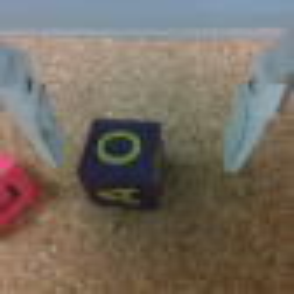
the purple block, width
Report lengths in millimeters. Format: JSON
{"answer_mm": 38}
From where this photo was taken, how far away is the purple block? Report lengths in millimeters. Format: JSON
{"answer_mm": 171}
